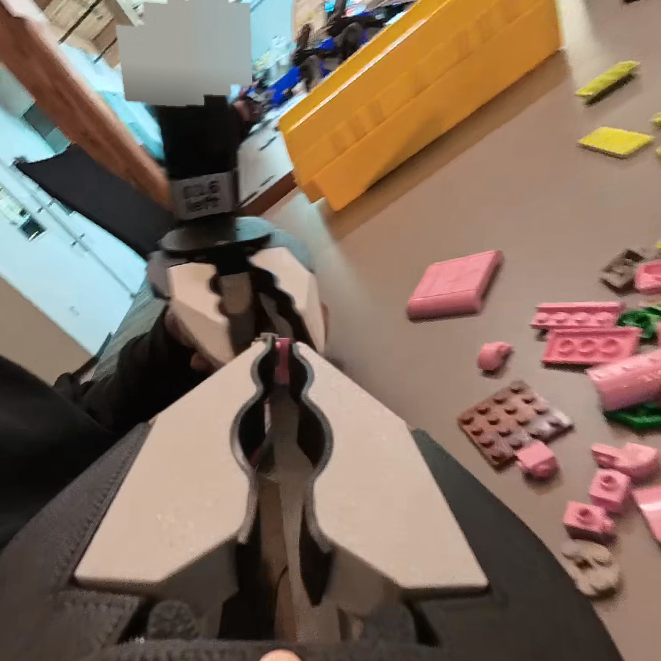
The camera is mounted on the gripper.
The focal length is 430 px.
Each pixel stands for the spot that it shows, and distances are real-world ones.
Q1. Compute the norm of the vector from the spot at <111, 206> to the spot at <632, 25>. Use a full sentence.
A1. The spot at <632, 25> lies at a distance from the spot at <111, 206> of about 1234mm.

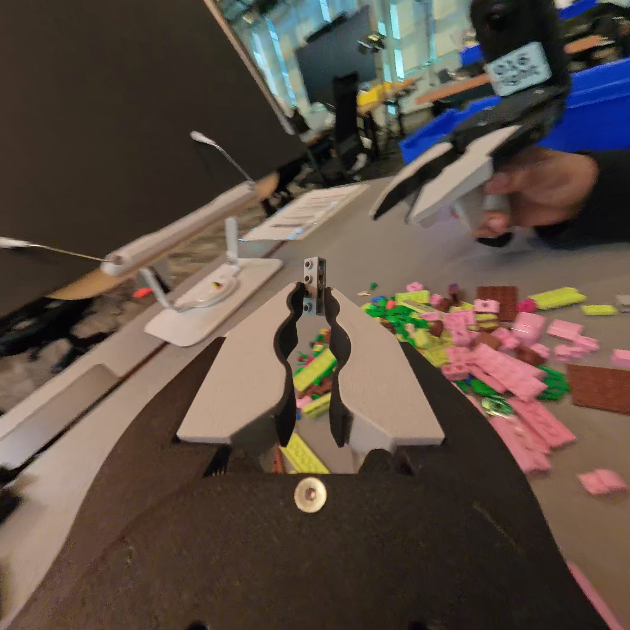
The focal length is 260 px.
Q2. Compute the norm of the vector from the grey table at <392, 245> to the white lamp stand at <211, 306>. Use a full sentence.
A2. The white lamp stand at <211, 306> lies at a distance from the grey table at <392, 245> of about 305mm.

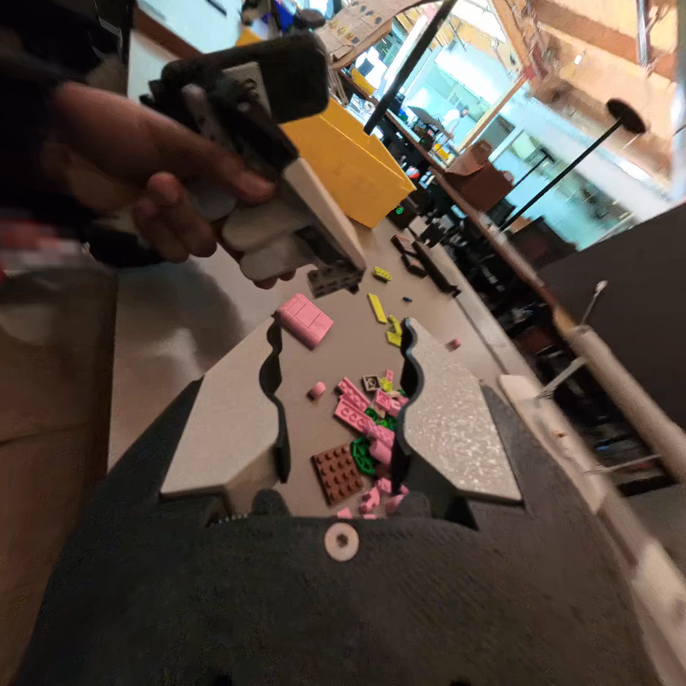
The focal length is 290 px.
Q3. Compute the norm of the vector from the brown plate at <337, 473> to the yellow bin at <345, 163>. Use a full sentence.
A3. The yellow bin at <345, 163> lies at a distance from the brown plate at <337, 473> of about 427mm.

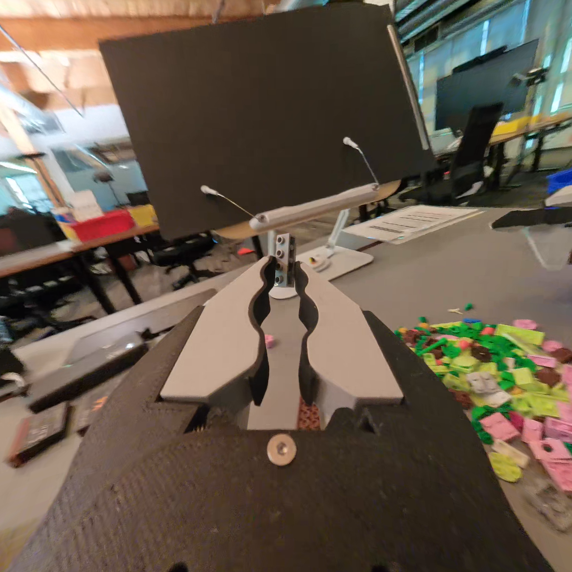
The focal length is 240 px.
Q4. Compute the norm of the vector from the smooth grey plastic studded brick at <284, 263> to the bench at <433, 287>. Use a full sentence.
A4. The bench at <433, 287> lies at a distance from the smooth grey plastic studded brick at <284, 263> of about 300mm.

